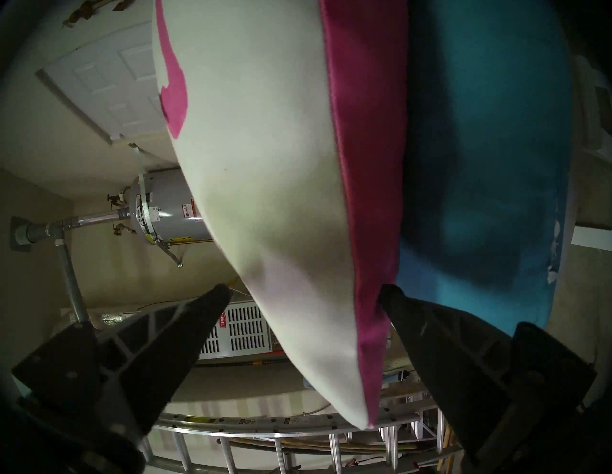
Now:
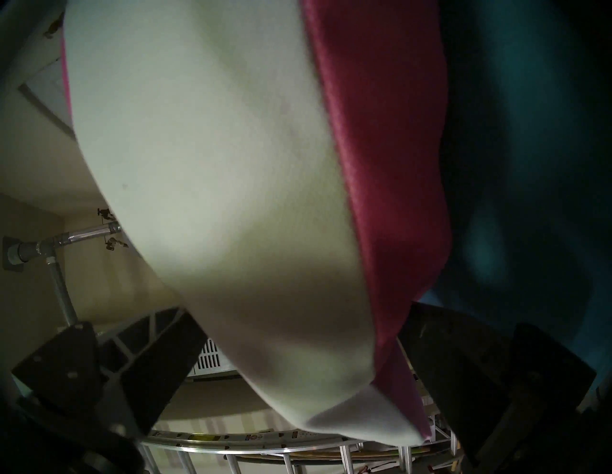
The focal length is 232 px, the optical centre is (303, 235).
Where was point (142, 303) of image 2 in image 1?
[146, 288]
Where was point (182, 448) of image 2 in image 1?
[177, 429]
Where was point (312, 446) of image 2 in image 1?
[302, 433]
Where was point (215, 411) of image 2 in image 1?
[211, 396]
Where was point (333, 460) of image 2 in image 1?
[322, 450]
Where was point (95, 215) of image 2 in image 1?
[105, 200]
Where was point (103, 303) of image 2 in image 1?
[108, 286]
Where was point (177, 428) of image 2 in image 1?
[174, 409]
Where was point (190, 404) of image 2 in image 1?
[187, 387]
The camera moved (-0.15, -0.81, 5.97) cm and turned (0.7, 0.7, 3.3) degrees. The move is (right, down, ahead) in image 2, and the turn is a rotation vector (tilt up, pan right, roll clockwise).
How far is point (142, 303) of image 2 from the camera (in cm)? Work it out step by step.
Match in image 1: (146, 288)
Lens distortion: too large to triangulate
Depth ≈ 205.4 cm
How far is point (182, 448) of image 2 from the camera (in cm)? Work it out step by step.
Match in image 1: (177, 429)
Lens distortion: too large to triangulate
Depth ≈ 101.5 cm
